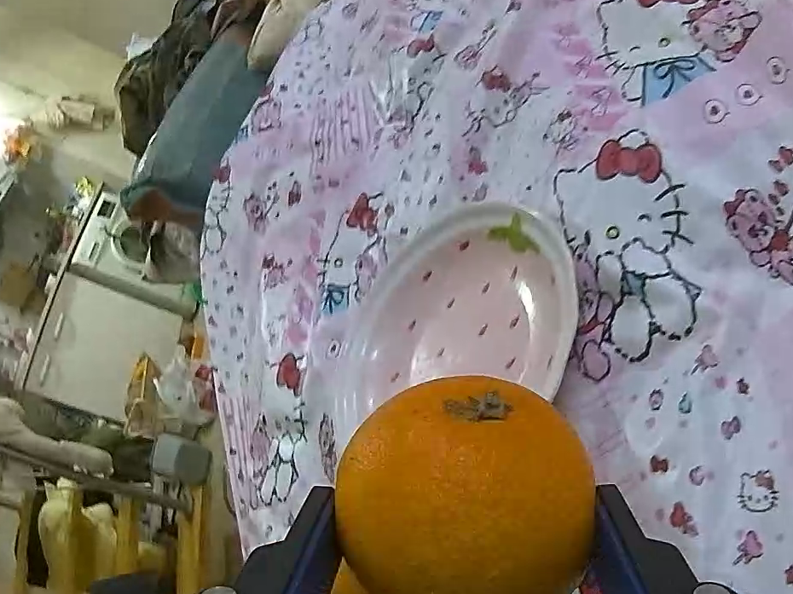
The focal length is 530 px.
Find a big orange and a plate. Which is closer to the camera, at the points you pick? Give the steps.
Big orange: pixel (464, 490), depth ≈ 9.7 cm
Plate: pixel (477, 294), depth ≈ 34.9 cm
Compare the depths: 9.7 < 34.9
Closer: big orange
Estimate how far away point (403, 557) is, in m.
0.10
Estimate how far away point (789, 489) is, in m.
0.17
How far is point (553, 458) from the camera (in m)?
0.10
